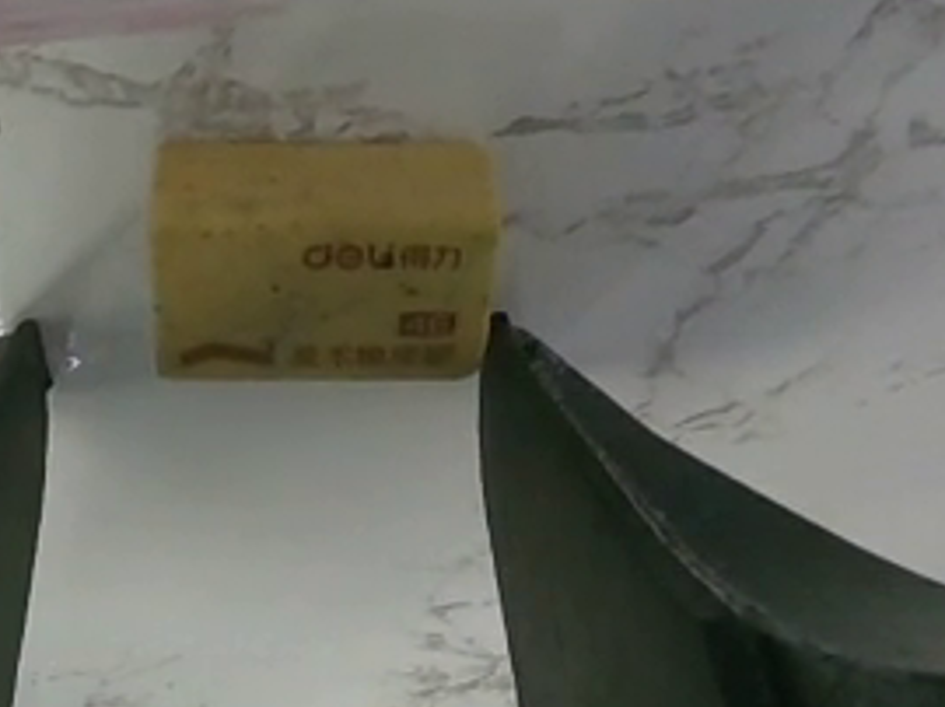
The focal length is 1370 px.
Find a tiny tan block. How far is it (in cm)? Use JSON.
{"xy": [320, 260], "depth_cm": 13.0}
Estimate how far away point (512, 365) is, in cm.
13.2
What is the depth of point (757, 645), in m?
0.068
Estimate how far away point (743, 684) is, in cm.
6.5
